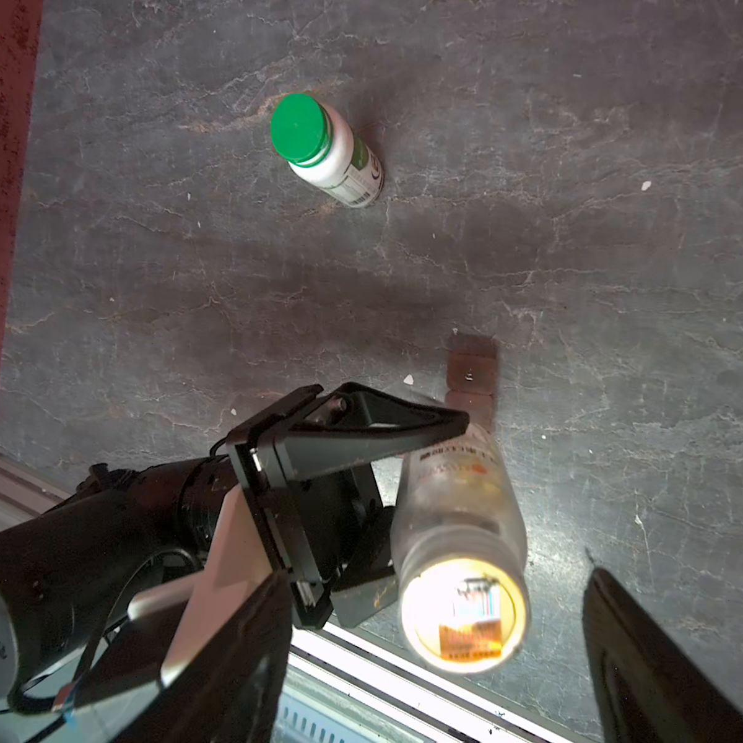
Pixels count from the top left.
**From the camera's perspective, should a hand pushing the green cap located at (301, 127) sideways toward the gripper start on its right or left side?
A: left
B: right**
A

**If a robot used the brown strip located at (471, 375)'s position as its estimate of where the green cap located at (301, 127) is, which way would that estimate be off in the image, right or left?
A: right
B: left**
A

